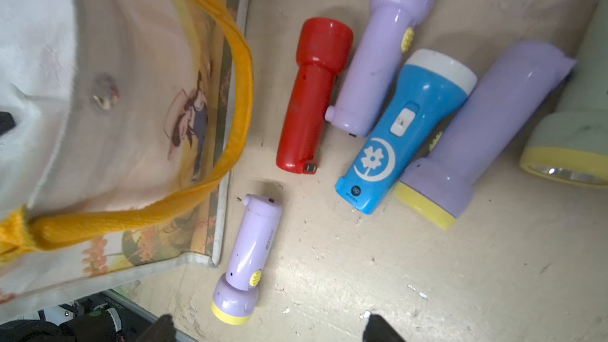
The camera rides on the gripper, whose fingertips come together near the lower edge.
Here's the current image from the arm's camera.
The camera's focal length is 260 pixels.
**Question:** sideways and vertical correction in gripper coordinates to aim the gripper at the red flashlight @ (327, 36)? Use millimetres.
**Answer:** right by 43 millimetres, up by 98 millimetres

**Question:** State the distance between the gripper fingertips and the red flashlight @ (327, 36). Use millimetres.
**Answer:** 205 millimetres

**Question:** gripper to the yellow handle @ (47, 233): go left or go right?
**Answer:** left

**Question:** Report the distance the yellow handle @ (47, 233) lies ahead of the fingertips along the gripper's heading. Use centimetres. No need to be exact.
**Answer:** 3 centimetres

